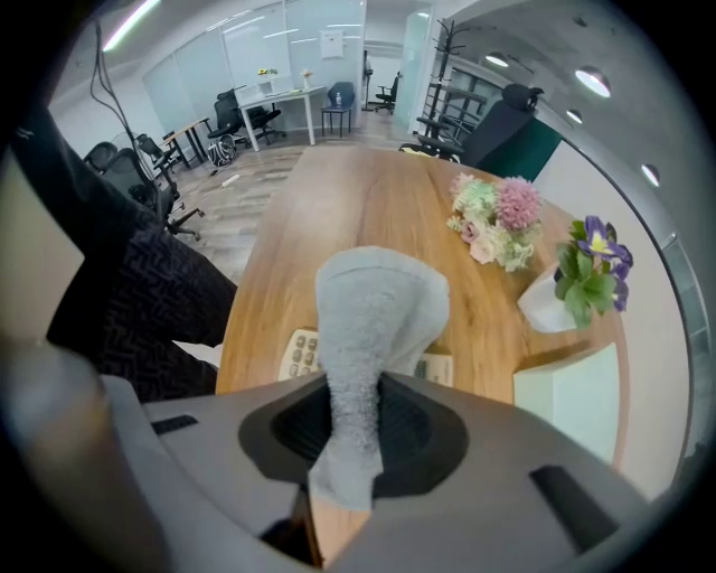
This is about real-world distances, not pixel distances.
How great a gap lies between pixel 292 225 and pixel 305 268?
0.079 meters

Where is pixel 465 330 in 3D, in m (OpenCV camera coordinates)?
(0.127, 0.053, 0.178)

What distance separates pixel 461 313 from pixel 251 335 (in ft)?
0.804

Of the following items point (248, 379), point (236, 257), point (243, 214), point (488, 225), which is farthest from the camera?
point (243, 214)

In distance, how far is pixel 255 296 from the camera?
183mm

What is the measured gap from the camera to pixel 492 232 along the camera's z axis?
19.6 cm

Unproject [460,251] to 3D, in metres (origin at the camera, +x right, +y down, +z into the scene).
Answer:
(0.151, -0.052, 0.227)

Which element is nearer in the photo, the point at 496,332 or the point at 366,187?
the point at 496,332

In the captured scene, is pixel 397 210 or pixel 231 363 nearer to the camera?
pixel 231 363

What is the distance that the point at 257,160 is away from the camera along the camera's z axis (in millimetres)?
1681

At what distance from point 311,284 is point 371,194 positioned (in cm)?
19.0

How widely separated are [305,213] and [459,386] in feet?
1.002

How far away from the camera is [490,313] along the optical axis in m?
0.188

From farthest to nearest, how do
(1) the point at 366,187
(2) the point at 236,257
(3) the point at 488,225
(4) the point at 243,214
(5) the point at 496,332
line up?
1. (4) the point at 243,214
2. (2) the point at 236,257
3. (1) the point at 366,187
4. (3) the point at 488,225
5. (5) the point at 496,332

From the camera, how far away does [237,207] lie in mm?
1278

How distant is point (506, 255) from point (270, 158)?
8.342 ft

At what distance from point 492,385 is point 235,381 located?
0.946 feet

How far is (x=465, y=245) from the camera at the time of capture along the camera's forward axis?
23.2 cm

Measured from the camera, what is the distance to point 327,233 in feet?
0.743

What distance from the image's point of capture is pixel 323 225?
23.2 cm

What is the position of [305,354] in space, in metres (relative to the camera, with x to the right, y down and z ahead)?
(-0.048, 0.062, 0.144)

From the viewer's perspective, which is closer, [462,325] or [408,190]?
[462,325]

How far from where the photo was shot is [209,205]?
130.6 cm
